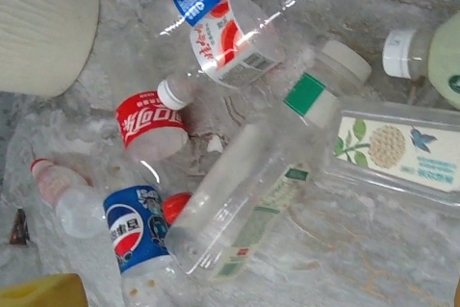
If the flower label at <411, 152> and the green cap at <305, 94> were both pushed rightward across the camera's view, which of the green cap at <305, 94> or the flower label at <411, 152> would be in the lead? the flower label
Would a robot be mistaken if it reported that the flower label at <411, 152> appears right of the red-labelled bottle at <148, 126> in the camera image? no
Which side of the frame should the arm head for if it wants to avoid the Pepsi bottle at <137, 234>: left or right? right
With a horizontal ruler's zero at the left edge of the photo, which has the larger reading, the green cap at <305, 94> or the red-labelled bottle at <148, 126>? the green cap
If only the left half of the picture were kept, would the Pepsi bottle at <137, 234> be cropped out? no
